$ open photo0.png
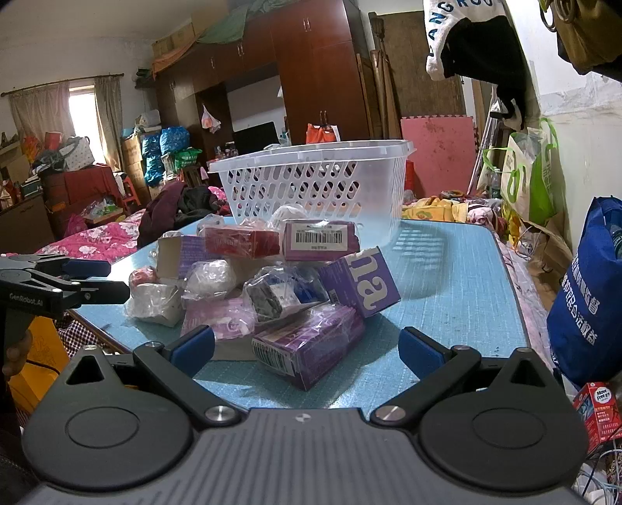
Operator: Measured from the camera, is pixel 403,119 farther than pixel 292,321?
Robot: yes
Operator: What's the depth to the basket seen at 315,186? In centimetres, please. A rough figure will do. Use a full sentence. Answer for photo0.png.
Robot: The z-distance from the camera to the basket seen at 315,186 is 34 centimetres.
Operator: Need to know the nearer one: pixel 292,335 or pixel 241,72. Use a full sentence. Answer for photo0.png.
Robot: Between pixel 241,72 and pixel 292,335, the nearer to the camera turns out to be pixel 292,335.
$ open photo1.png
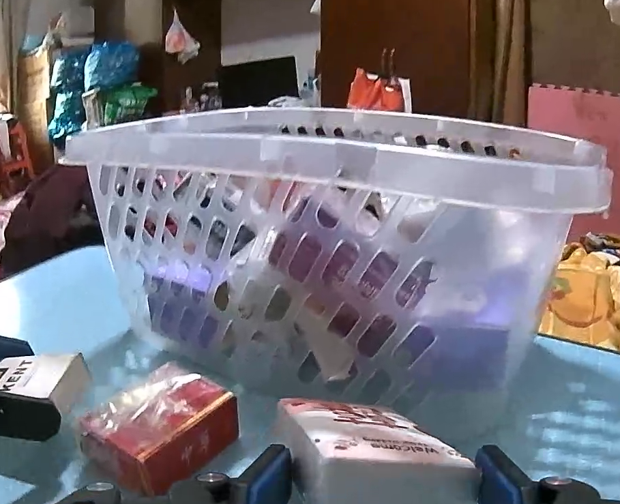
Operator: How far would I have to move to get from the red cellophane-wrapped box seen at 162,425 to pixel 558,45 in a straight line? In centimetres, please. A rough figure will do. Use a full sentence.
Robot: The actual distance between the red cellophane-wrapped box seen at 162,425 and pixel 558,45 is close to 281 centimetres.
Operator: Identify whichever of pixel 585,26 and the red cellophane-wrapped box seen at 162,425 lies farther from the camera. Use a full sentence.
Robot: Seen from the camera, of pixel 585,26 and the red cellophane-wrapped box seen at 162,425 the further one is pixel 585,26.
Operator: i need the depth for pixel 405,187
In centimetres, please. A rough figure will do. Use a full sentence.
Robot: In camera coordinates, pixel 405,187 has a depth of 16 centimetres.
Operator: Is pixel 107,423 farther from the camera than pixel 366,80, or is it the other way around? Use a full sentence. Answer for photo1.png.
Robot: Seen from the camera, of pixel 107,423 and pixel 366,80 the further one is pixel 366,80.
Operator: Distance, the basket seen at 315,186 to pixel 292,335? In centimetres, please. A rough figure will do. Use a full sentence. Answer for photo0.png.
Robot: The distance from the basket seen at 315,186 to pixel 292,335 is 22 centimetres.
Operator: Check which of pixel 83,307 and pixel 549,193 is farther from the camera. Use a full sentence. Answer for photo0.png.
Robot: Between pixel 549,193 and pixel 83,307, the one that lies farther from the camera is pixel 549,193.
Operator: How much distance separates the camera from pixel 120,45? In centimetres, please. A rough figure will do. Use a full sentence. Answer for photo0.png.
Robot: The distance between the lens and pixel 120,45 is 262 centimetres.
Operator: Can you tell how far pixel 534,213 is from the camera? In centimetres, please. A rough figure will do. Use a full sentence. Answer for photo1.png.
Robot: Pixel 534,213 has a depth from the camera of 16 centimetres.
